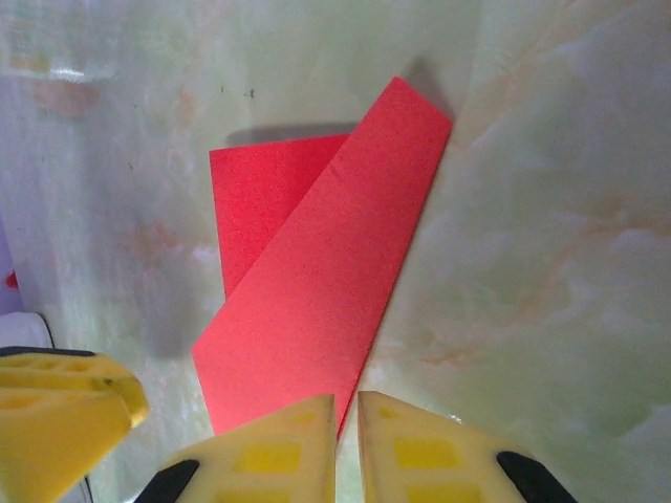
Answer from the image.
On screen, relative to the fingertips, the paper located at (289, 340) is higher.
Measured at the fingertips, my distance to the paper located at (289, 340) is 3 cm.
